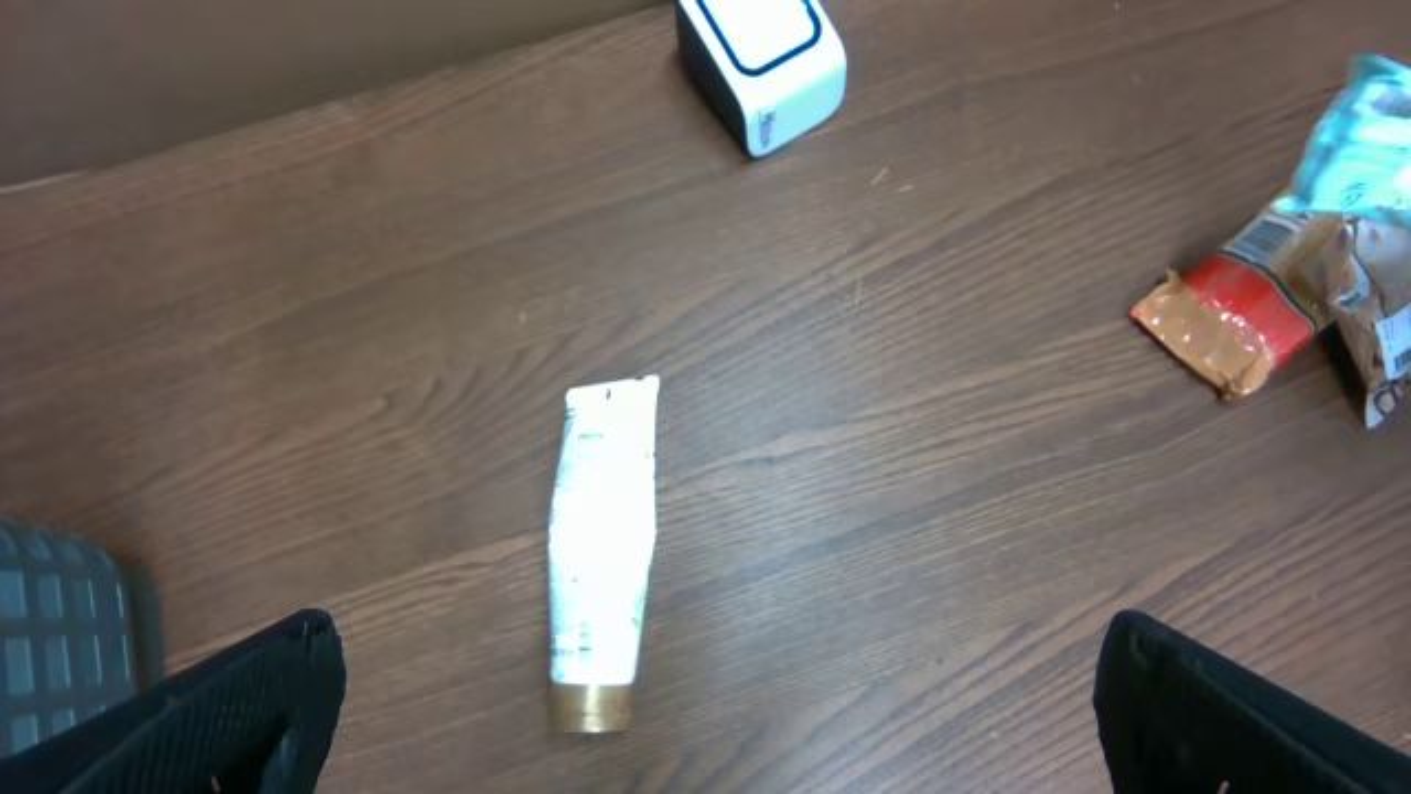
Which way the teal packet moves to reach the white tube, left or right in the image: left.
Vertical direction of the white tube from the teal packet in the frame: down
